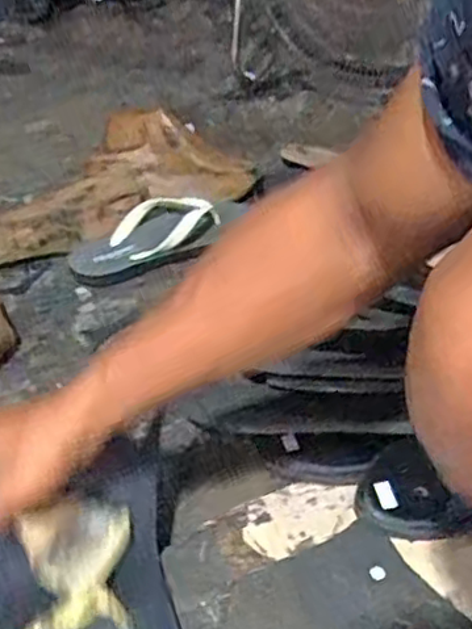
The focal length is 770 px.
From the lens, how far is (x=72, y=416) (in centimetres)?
49.7

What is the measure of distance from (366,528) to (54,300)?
0.478 meters

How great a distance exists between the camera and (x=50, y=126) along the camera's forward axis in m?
1.261

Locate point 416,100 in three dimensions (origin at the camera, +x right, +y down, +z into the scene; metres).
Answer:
(0.074, -0.086, 0.335)

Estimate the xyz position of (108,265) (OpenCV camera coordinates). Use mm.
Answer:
(-157, -55, 951)

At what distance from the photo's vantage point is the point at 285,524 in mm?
614

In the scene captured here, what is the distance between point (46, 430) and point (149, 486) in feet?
0.450

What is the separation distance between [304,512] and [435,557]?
11.3cm

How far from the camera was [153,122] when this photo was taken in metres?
1.131

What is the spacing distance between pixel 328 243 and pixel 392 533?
0.989 ft

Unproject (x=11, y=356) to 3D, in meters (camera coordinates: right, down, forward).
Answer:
(-0.242, 0.048, 0.816)

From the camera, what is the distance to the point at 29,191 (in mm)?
1157

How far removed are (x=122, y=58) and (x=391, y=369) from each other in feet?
3.437

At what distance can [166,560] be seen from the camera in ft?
1.872

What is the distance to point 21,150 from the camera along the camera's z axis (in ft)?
3.990

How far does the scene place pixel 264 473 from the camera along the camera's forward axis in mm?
693

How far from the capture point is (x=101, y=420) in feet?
1.628
